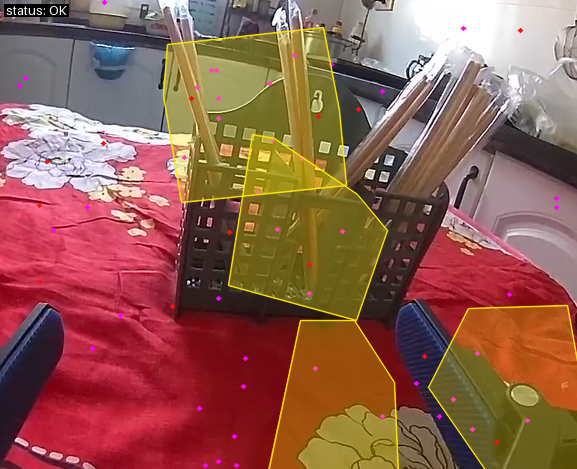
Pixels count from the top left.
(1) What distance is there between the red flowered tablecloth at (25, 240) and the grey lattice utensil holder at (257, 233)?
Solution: 7.1 in.
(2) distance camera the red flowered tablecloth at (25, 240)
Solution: 10.5 in.
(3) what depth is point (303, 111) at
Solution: 8.8 in.
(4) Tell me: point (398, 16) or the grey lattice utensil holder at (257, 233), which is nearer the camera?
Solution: The grey lattice utensil holder at (257, 233).
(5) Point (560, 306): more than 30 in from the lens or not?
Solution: No.
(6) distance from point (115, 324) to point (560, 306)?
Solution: 18.1 in.
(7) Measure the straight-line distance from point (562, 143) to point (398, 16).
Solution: 57.7 in.
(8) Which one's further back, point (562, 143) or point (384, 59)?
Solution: Point (384, 59).
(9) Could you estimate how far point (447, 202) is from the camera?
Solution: 10.8 in.
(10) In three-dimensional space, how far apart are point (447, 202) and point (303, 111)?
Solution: 4.9 in.
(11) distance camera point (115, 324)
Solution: 8.8 in.
